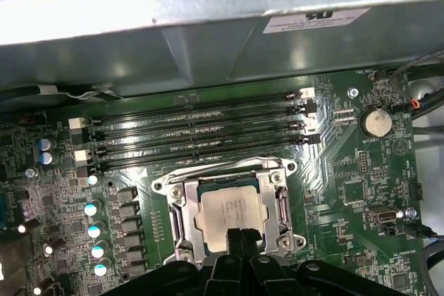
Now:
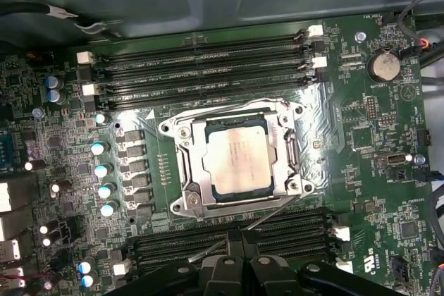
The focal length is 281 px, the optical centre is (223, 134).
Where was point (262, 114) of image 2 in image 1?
[254, 173]
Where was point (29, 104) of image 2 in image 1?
[22, 164]
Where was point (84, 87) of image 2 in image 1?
[76, 151]
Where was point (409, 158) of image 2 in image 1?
[400, 214]
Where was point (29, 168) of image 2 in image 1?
[23, 230]
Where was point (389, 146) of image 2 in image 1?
[380, 199]
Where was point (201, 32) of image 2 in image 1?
[193, 90]
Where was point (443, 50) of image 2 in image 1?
[436, 101]
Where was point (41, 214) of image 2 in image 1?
[35, 272]
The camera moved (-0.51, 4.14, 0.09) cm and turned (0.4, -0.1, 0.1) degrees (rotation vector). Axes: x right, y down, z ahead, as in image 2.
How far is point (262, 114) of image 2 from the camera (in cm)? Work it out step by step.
In image 1: (254, 173)
Lens distortion: small
Without the rotation = (254, 173) rotated by (-0.4, 0.1, -0.1) degrees = (255, 175)
Shift in y = 175 − 114 = 61 px
Pixels from centre = 175 − 134 = 41 px
Depth = (focal length × move down − pixels from centre × move ahead) ÷ shift = (281 × 4.14 − 41 × 0.09) ÷ 61 = (1163.34 − 3.69) ÷ 61 = 1159.65 ÷ 61 = 19.0 cm
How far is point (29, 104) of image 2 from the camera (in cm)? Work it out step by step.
In image 1: (22, 164)
Lens distortion: small
Without the rotation = (22, 164) rotated by (-0.4, 0.1, -0.1) degrees = (23, 166)
Shift in y = 166 − 104 = 62 px
Pixels from centre = 166 − 134 = 32 px
Depth = (focal length × move down − pixels from centre × move ahead) ÷ shift = (281 × 4.14 − 32 × 0.09) ÷ 62 = (1163.34 − 2.88) ÷ 62 = 1160.46 ÷ 62 = 18.7 cm
